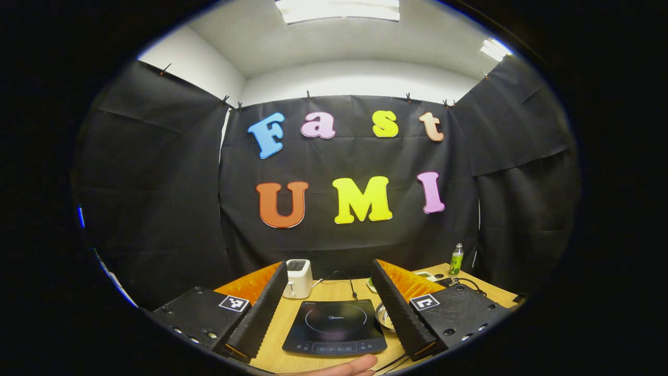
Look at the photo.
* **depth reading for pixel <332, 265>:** 86.5 centimetres.
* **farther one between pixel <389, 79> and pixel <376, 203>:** Pixel <389, 79>.
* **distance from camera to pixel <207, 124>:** 79.5 centimetres.
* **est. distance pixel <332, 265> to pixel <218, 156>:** 105.4 centimetres.
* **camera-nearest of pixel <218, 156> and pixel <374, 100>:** Pixel <218, 156>.
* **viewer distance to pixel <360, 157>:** 100.5 centimetres.
